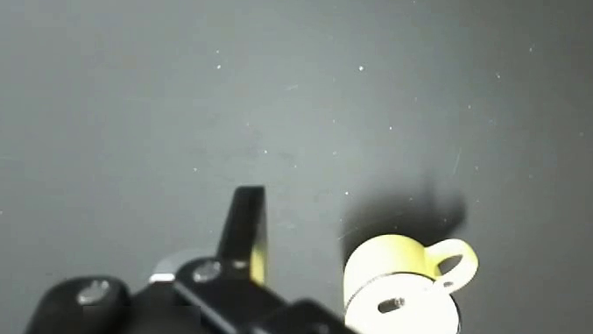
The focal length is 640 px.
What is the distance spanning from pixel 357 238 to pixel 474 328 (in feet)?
0.50

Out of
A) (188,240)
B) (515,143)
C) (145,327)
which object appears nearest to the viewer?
(145,327)

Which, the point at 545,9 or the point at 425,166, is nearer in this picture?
the point at 545,9

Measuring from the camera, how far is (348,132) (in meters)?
0.57

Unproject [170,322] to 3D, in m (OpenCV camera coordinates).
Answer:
(-0.022, 0.027, 0.113)

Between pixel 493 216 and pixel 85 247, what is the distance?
0.38 m

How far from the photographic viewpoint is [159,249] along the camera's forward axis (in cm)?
61.0

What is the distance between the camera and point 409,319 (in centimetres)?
57.2

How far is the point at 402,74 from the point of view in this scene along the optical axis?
0.55m

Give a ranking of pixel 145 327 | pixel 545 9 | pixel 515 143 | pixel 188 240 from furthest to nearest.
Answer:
1. pixel 188 240
2. pixel 515 143
3. pixel 545 9
4. pixel 145 327

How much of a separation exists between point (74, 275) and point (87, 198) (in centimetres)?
8.1

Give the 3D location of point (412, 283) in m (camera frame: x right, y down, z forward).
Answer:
(0.093, 0.094, 0.520)

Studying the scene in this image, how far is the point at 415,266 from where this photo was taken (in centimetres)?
53.1

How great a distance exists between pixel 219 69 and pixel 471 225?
272 millimetres

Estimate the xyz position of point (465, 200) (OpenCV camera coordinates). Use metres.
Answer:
(0.156, 0.030, 0.587)

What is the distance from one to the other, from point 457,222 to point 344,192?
0.361ft

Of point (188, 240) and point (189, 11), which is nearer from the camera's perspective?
point (189, 11)

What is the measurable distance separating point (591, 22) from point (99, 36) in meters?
0.41

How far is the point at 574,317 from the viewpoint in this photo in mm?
629

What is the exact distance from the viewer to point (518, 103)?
0.56 metres

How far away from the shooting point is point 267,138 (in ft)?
1.87

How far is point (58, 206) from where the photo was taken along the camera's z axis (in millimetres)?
597

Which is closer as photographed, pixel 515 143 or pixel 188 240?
pixel 515 143
